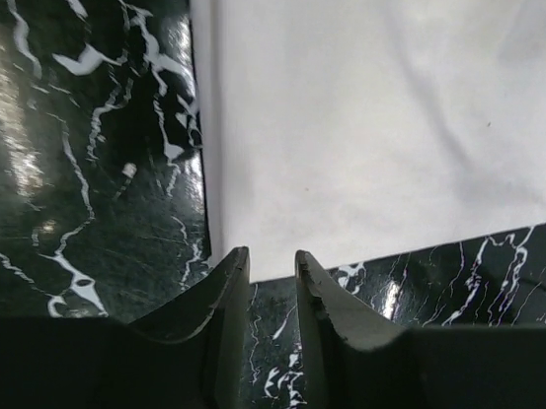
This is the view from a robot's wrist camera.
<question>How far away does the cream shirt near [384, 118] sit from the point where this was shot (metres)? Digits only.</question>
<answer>0.205</answer>
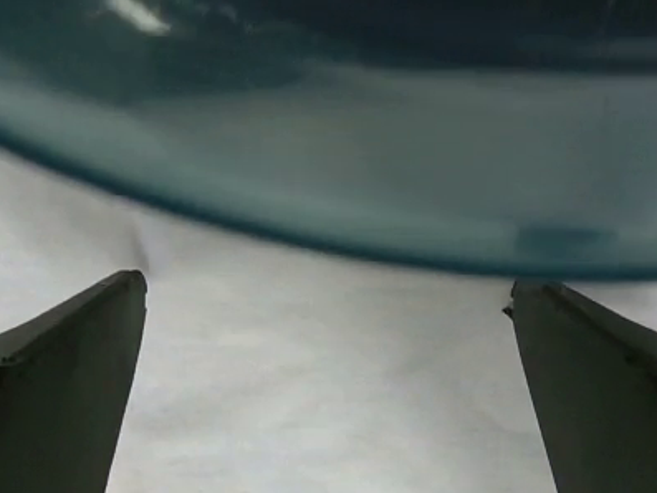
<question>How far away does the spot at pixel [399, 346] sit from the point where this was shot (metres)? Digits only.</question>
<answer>0.169</answer>
